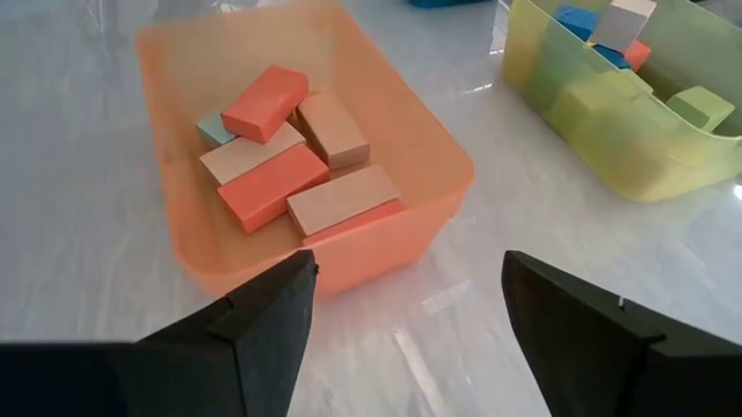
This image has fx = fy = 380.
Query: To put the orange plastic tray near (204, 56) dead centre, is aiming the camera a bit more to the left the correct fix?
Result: yes
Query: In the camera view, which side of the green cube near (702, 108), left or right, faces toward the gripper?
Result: left
